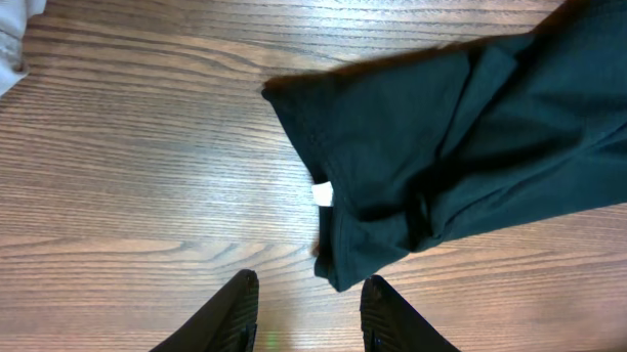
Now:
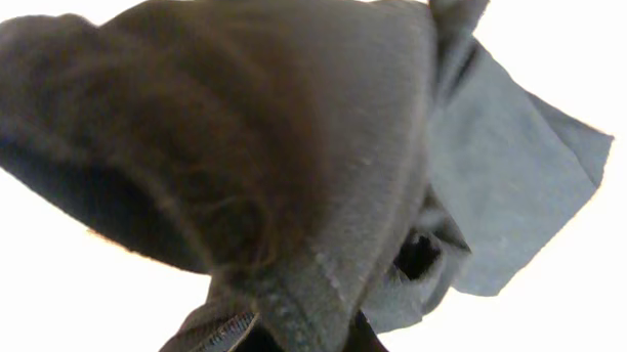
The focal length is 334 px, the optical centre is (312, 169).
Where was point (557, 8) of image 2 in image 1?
out of view
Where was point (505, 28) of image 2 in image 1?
out of view
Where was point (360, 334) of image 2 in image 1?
on the gripper
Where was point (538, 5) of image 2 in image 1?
out of view
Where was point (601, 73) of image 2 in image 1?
out of view
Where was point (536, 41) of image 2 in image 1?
out of view
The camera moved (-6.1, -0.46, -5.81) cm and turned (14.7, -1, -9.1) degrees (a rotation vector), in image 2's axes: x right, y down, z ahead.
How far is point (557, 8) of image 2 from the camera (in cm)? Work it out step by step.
Same point in image 1: out of view, so can't triangulate
Depth by eye ~ 25.1 cm
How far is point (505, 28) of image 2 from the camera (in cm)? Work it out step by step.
Same point in image 1: out of view, so can't triangulate
Depth by eye ~ 25.3 cm
